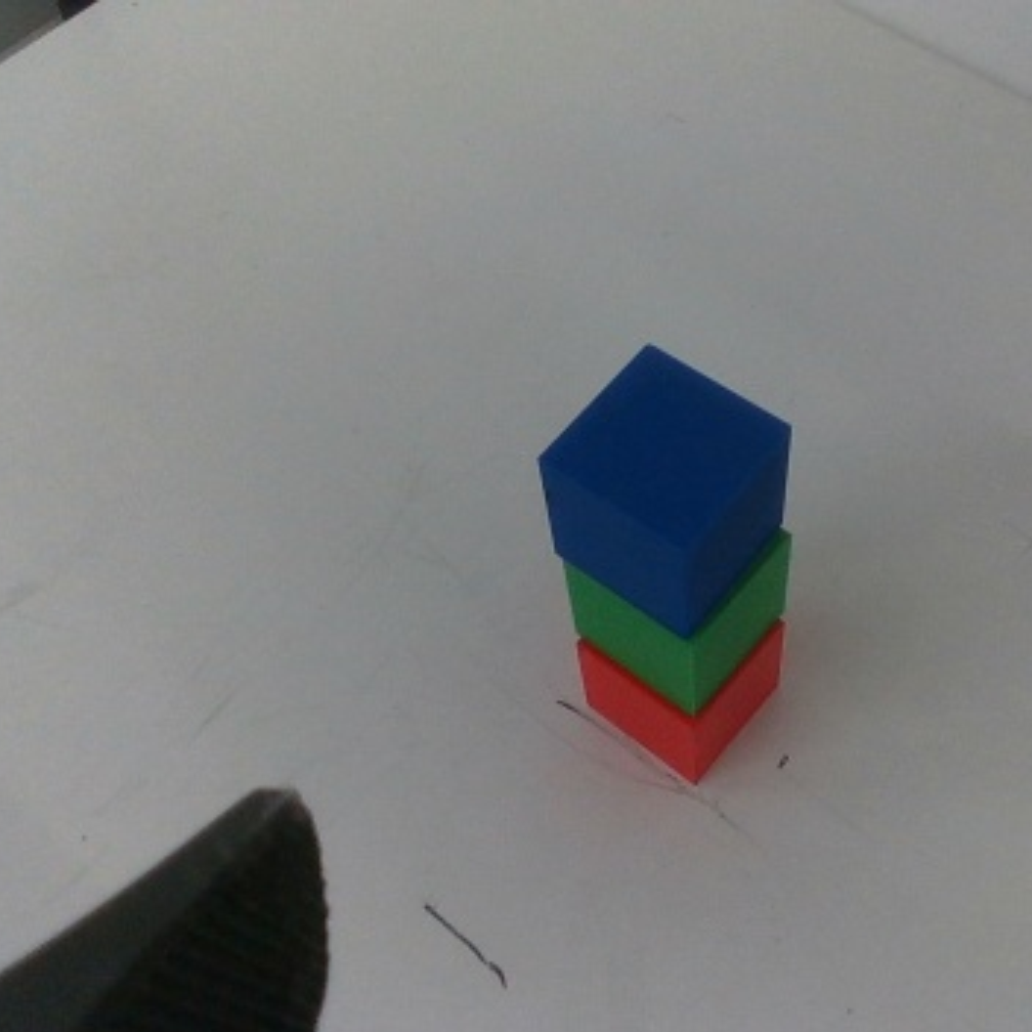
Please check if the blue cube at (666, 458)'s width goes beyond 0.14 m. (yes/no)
no
